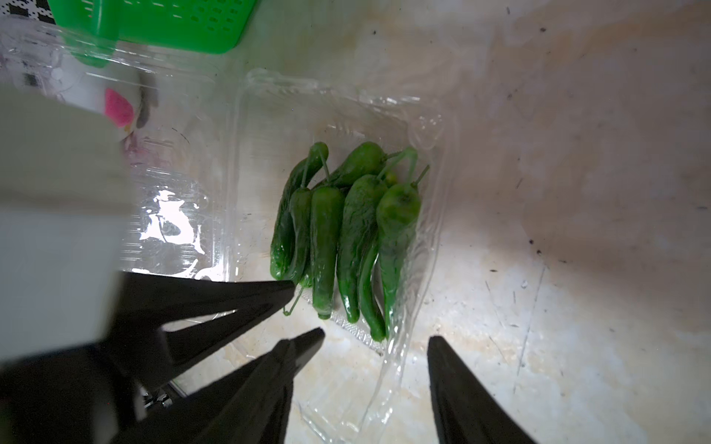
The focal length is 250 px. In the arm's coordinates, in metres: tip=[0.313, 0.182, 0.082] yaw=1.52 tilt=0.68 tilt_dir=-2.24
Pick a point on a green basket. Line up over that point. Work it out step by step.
Green basket: pixel (193, 25)
Spot straight below the gripper: (424, 295)
Error right in the picture ≈ -0.158 m
Error up in the picture ≈ 0.174 m
Picture right, in the arm's axes = (cos(yaw), sin(yaw)) = (cos(1.52), sin(1.52)) = (0.051, 0.999)
Picture up, in the arm's axes = (-sin(yaw), cos(yaw)) = (-0.999, 0.051)
Move = error right · picture right + error up · picture up = -0.158 · (0.051, 0.999) + 0.174 · (-0.999, 0.051) = (-0.182, -0.149) m
Target = tip + move = (0.313, 0.182) + (-0.182, -0.149) = (0.131, 0.033) m
Length of the move = √((-0.182)² + (-0.149)²) = 0.235 m
Lined up before the move (within 0.02 m)? 0.235 ≥ 0.02, so no
